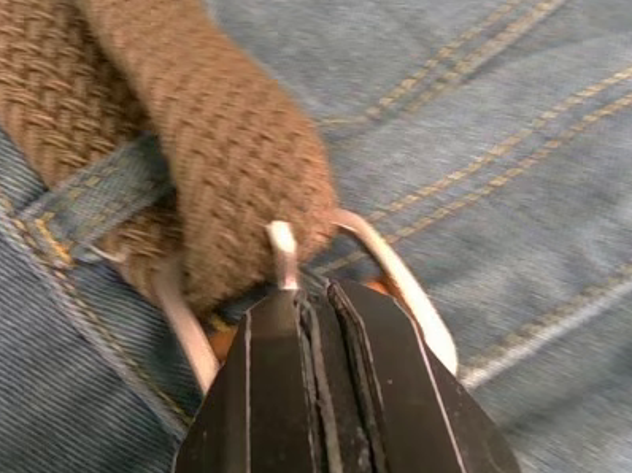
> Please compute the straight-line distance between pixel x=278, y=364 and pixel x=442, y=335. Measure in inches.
1.7 in.
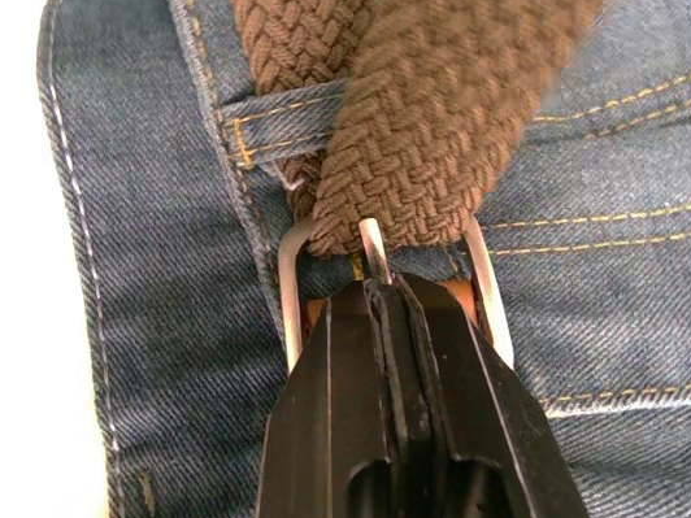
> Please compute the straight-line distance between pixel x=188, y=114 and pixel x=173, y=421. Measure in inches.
2.5 in.
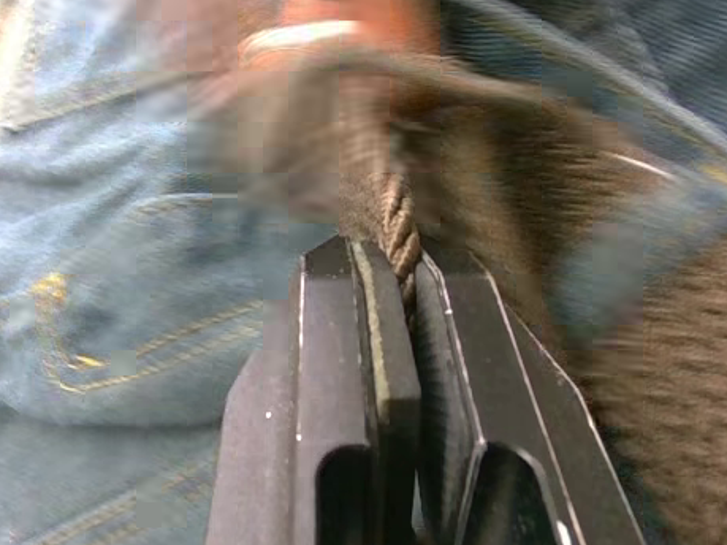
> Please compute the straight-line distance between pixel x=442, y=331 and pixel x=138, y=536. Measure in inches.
5.5 in.
